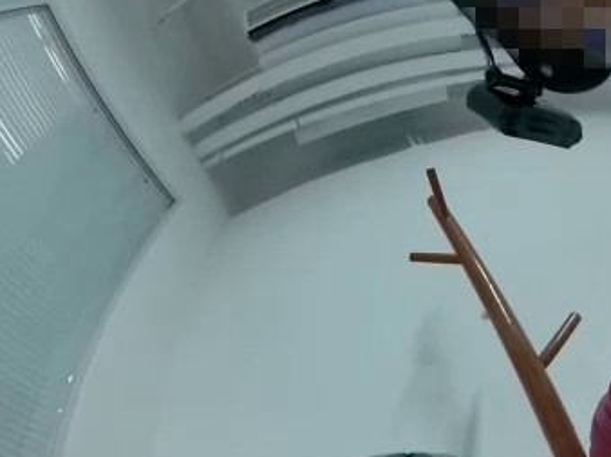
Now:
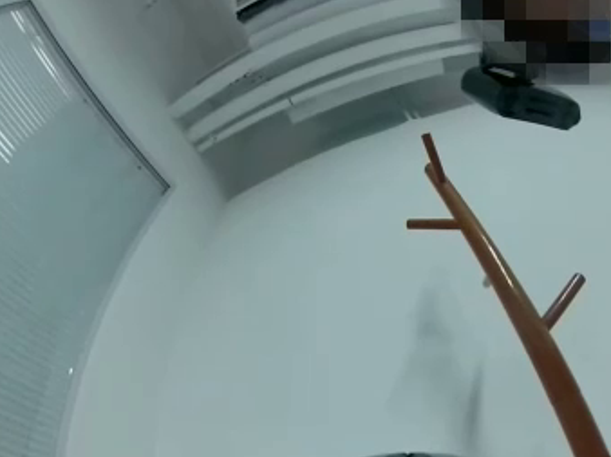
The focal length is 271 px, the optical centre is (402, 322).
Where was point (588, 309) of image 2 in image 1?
[583, 341]
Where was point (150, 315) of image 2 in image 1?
[150, 329]
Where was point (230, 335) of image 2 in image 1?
[229, 353]
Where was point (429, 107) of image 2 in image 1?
[433, 134]
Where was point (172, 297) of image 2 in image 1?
[173, 311]
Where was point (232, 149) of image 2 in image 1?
[238, 165]
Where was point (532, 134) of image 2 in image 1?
[532, 162]
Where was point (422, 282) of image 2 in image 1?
[421, 311]
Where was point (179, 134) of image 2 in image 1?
[187, 149]
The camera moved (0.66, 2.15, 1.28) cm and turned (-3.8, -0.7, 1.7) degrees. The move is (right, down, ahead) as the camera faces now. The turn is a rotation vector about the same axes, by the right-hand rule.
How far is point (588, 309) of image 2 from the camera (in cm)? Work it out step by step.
In image 1: (583, 341)
Lens distortion: too large to triangulate
Depth ≈ 49.6 cm
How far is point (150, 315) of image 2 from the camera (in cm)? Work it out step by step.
In image 1: (150, 329)
Lens distortion: too large to triangulate
Depth ≈ 69.0 cm
